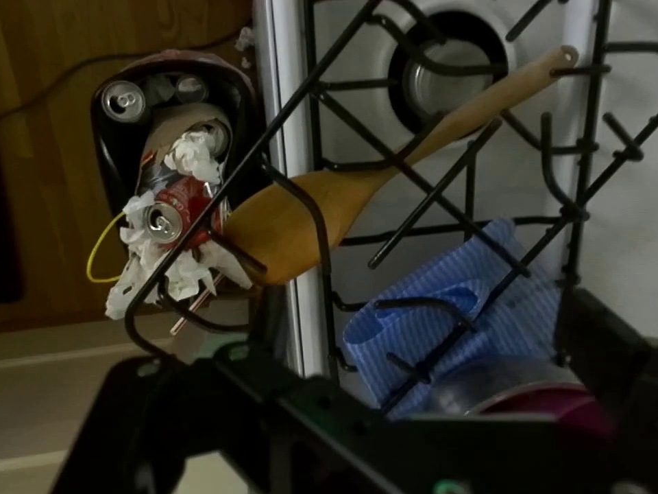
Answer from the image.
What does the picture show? A view from above of a stove with a wooden utensil and a blue cloth on its black grates, beside a bin full of cans and crumpled paper.
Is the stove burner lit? No, there is no flame on the burner.
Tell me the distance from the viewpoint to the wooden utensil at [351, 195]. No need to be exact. Its depth is about 38 cm.
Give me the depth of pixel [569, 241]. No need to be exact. Pixel [569, 241] sits about 45 cm away.
